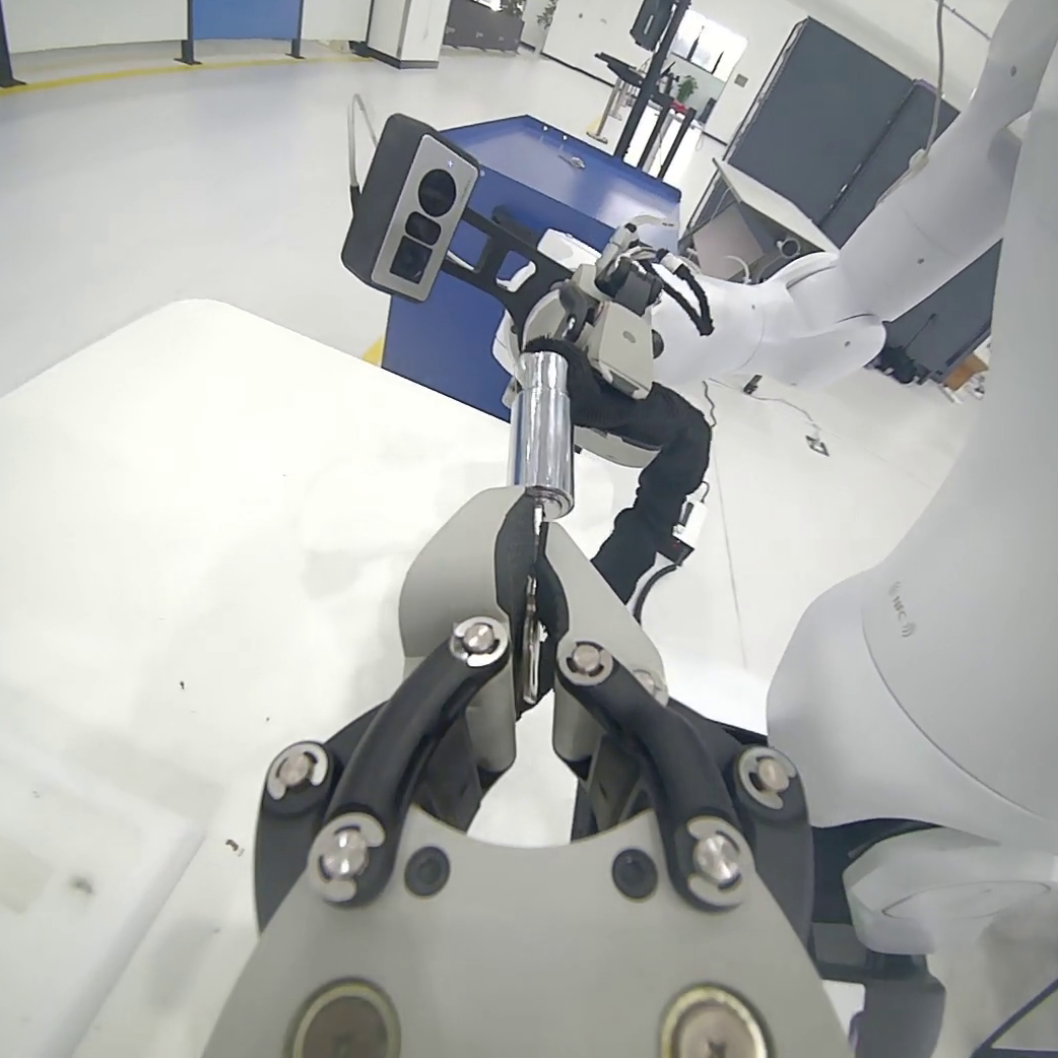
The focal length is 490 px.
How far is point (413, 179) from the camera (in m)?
0.19
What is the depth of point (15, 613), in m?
0.31
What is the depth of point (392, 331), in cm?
84.1
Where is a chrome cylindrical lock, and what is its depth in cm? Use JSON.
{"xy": [542, 437], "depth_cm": 14.2}
